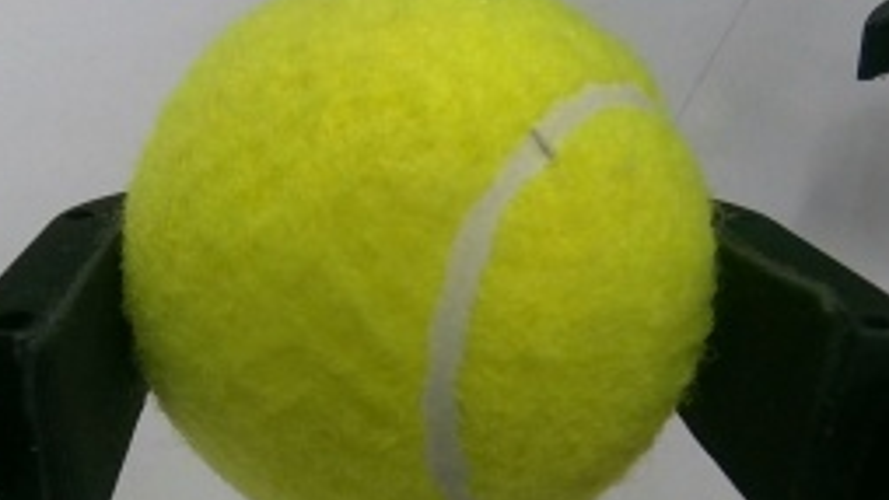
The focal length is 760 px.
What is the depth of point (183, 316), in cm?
8.1
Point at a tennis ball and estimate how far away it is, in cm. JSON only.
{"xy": [418, 260], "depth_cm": 7.0}
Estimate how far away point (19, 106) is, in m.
0.236
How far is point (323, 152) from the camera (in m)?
0.071
